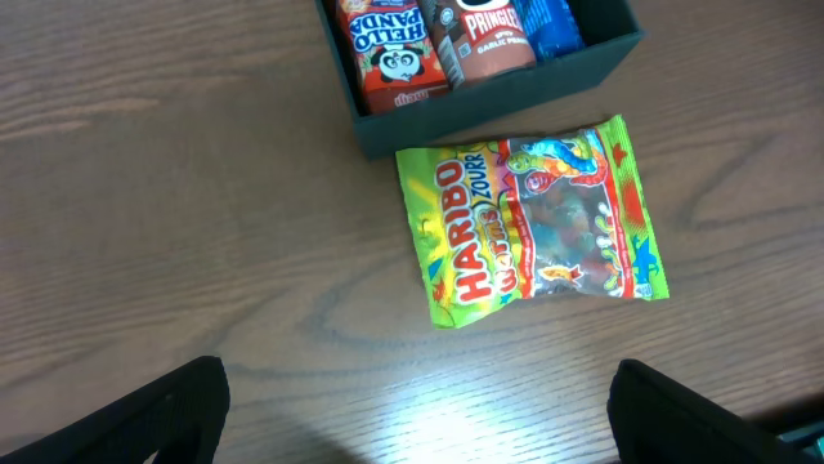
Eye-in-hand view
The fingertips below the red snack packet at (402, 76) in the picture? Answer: Yes
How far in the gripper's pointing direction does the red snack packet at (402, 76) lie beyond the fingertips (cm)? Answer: 24.5 cm
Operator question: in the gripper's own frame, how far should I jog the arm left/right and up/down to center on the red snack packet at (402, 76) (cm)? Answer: 1.0 cm left / 4.1 cm up
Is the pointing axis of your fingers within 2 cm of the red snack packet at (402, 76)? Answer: No
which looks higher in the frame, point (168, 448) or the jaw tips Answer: The jaw tips
